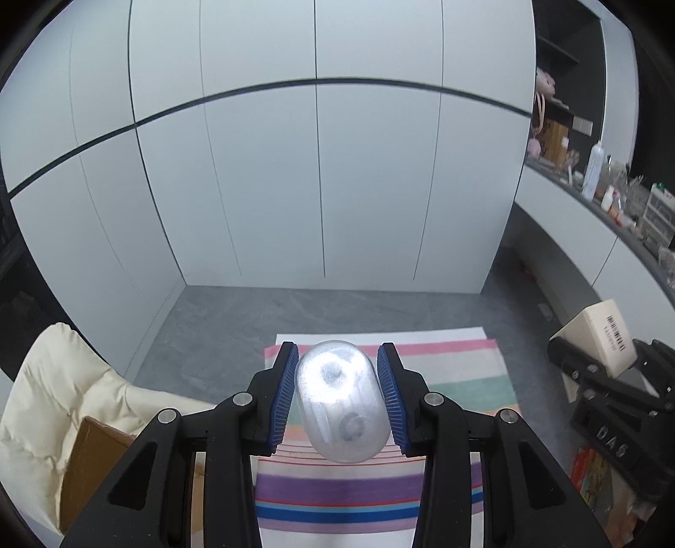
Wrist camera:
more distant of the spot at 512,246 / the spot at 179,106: spot at 512,246
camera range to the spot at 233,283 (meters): 1.4
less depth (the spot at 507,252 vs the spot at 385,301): spot at 385,301
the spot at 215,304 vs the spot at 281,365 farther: spot at 215,304
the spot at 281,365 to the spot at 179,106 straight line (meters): 1.2
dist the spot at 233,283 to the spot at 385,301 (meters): 0.9
